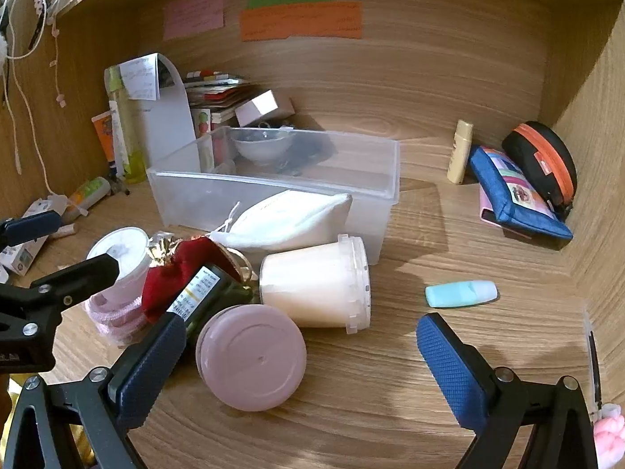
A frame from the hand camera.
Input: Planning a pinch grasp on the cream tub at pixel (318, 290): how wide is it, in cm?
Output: 6.7
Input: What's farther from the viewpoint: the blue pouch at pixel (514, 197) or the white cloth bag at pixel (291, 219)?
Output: blue pouch
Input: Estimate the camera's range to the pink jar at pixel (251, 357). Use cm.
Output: 13.2
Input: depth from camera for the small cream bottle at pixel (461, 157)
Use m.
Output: 0.348
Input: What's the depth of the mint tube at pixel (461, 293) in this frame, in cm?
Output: 19.9
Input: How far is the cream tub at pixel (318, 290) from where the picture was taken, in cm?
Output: 16.1
